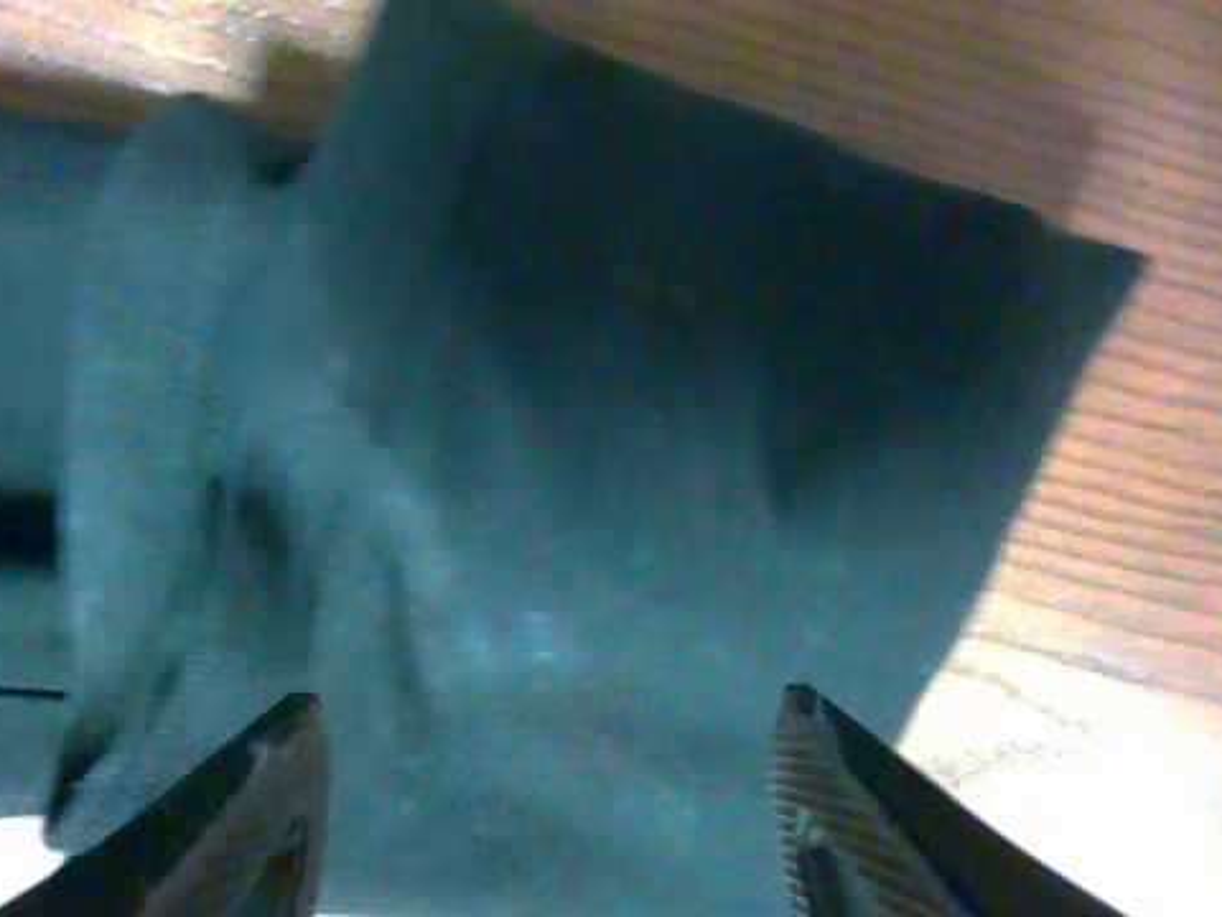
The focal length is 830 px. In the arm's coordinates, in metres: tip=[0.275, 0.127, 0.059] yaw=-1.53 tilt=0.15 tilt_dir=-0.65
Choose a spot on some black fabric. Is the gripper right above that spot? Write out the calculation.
Black fabric: pixel (556, 403)
Going straight down, the gripper lands at: (511, 528)
Gap right in the image ≈ 0.008 m
Gap up in the image ≈ 0.024 m
Image right, in the arm's axes = (cos(yaw), sin(yaw)) = (cos(-1.53), sin(-1.53)) = (0.041, -0.999)
Image up, in the arm's axes = (-sin(yaw), cos(yaw)) = (0.999, 0.041)
Move = gap right × image right + gap up × image up = 0.008 × (0.041, -0.999) + 0.024 × (0.999, 0.041) = (0.024, -0.007) m
New position = tip + move = (0.275, 0.127) + (0.024, -0.007) = (0.299, 0.120) m
Length of the move = √(0.024² + (-0.007)²) = 0.025 m
Lined up (within 0.02 m)? 0.025 ≥ 0.02, so no
